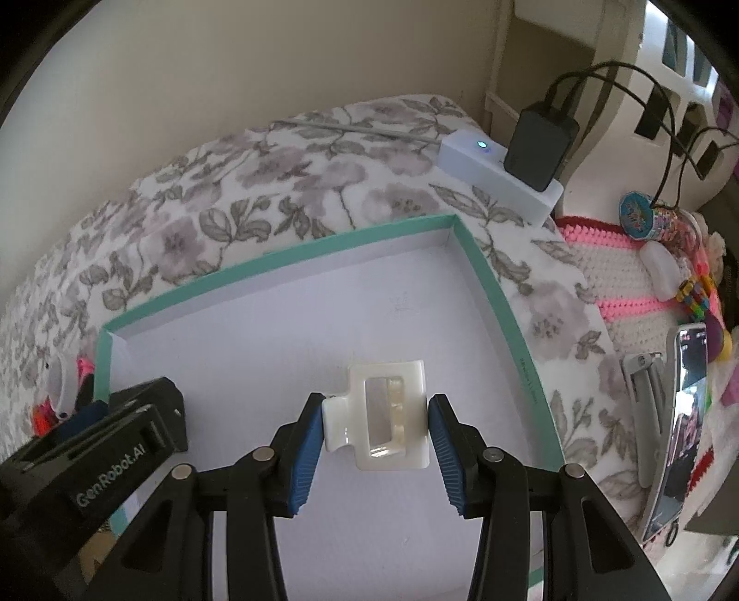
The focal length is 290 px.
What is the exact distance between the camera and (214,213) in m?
0.21

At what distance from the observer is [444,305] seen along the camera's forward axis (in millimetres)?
177

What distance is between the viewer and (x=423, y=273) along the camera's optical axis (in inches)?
7.32

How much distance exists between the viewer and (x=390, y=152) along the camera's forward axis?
0.24 meters

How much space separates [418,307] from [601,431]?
160 millimetres

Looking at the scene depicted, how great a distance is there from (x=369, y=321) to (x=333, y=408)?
2.83 inches

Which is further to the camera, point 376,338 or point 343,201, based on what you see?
point 343,201

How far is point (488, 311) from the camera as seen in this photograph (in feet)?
0.54

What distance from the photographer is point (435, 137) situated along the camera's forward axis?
0.845ft

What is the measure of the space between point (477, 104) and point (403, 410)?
0.50m

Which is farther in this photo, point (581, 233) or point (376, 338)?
point (581, 233)

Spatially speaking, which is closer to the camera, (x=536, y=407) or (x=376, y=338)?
(x=536, y=407)

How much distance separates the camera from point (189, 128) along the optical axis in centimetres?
28.0

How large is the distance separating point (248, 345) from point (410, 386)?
0.368ft

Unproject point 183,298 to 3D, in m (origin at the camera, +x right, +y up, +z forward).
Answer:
(-0.135, 0.019, 0.167)

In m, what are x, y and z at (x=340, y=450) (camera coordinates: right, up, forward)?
(-0.019, -0.069, 0.147)

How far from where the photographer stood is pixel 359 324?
0.17 meters

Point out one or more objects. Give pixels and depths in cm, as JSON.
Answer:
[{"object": "glossy cream plastic clip", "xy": [381, 415], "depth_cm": 12.8}]
